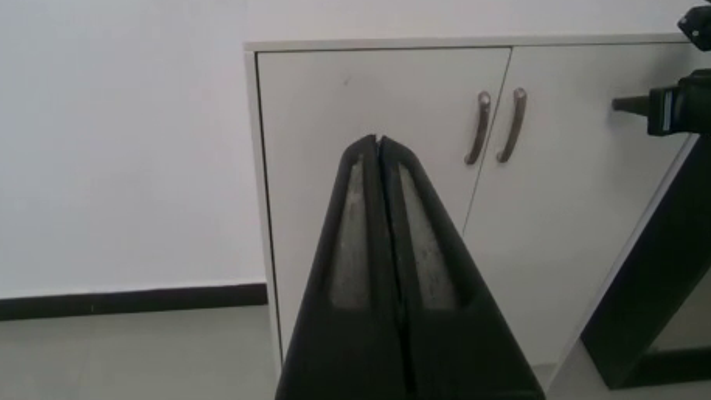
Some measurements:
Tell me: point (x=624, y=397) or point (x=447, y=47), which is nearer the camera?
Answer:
point (x=447, y=47)
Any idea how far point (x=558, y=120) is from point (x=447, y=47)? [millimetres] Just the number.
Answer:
188
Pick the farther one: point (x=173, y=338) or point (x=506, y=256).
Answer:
point (x=173, y=338)
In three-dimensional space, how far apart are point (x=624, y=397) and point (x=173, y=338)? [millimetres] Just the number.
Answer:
999
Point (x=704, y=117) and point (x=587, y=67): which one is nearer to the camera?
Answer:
point (x=704, y=117)
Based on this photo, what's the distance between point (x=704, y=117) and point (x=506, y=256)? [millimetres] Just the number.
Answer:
366
